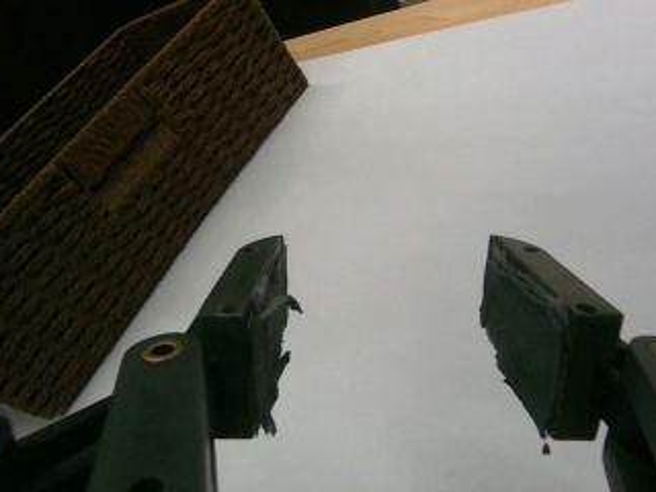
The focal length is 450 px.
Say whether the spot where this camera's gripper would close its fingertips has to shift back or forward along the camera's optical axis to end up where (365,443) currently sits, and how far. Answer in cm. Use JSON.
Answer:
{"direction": "forward", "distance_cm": 9.1}

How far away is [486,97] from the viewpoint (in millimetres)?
300

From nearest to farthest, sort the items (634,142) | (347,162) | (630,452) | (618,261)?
(630,452) → (618,261) → (634,142) → (347,162)

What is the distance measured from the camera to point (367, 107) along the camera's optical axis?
0.373 meters

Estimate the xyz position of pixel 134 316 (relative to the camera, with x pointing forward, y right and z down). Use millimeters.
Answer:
(369, -157, 58)

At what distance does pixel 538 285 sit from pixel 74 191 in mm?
330

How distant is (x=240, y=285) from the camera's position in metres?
0.084

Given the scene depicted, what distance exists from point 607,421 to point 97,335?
0.360m

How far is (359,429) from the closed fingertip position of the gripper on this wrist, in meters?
0.125

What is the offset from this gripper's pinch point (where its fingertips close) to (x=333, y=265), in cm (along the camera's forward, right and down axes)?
(17.1, -1.0, 0.6)

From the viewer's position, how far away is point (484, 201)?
24.8 centimetres

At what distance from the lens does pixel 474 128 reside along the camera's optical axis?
0.946 feet

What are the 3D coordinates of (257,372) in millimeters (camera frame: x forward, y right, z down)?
(79, -12, 22)

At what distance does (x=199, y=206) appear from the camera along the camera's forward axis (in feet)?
1.300

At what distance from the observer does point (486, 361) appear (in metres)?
0.195

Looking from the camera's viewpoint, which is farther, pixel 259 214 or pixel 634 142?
pixel 259 214

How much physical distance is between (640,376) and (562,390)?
14mm

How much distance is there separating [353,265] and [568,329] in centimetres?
20.4

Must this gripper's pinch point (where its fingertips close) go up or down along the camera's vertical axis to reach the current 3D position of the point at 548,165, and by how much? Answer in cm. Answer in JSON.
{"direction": "up", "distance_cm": 5.1}

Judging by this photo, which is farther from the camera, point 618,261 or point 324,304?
point 324,304

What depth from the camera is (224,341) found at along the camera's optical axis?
7.4 cm

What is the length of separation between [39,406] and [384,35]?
0.461 meters

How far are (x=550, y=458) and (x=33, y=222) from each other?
332 millimetres

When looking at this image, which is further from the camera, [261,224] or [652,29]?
[261,224]

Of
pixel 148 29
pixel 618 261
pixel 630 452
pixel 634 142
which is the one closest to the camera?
pixel 630 452

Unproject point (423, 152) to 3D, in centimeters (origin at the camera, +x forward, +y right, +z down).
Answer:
(30.1, 6.5, -6.3)

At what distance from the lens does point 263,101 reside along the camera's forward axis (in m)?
0.423
